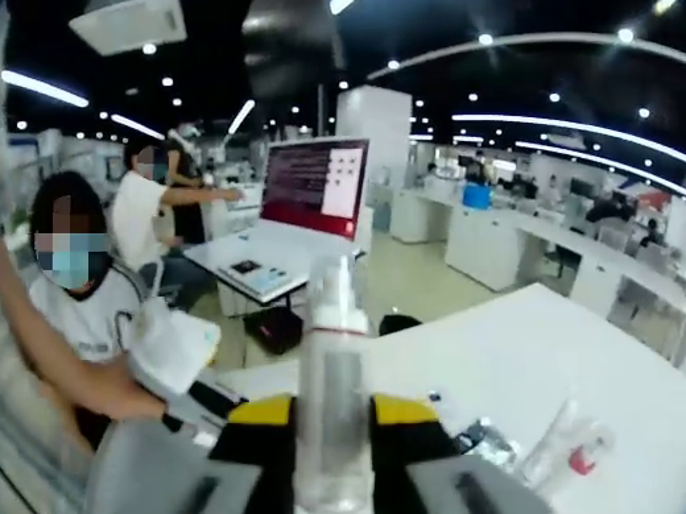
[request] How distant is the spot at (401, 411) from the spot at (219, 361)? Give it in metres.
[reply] 1.705 metres
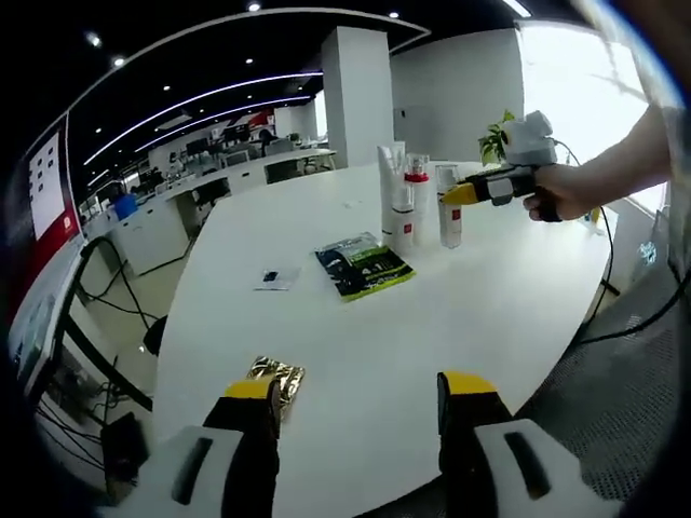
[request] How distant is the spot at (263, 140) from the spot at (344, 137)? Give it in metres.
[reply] 2.011 metres
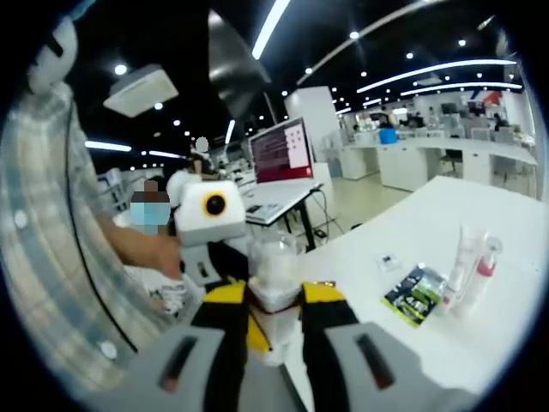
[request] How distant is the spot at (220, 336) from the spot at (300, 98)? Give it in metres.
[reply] 5.055 metres
